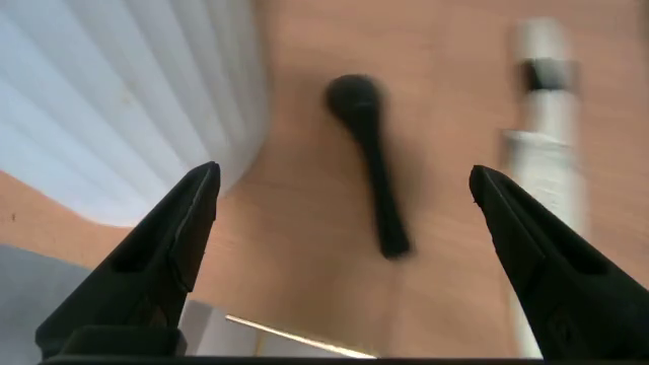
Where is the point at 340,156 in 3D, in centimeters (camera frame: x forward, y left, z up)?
(24.5, -1.4, 1.9)

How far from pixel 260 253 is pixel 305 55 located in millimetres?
173

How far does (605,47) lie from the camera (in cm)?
32.1

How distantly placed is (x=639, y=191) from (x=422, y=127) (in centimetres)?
16.9

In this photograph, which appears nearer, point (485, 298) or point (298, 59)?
point (485, 298)

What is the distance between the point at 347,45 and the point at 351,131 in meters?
0.096

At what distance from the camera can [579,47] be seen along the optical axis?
1.051 ft

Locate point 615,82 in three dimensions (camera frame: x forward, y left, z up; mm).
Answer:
(299, -270, 92)

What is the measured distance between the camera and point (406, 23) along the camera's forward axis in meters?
0.315

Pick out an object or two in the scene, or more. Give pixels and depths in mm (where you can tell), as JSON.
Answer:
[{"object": "knife", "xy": [549, 152], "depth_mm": 244}, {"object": "spoon", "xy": [370, 166]}, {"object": "holder", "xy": [133, 101]}]

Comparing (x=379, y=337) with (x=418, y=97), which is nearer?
(x=379, y=337)

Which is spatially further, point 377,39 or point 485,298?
point 377,39

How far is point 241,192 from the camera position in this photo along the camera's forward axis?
229 mm

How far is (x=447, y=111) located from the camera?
0.901 feet

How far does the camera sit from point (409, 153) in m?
0.253

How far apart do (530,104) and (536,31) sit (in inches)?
4.23

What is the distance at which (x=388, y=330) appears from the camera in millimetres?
195

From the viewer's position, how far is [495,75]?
29.6 centimetres
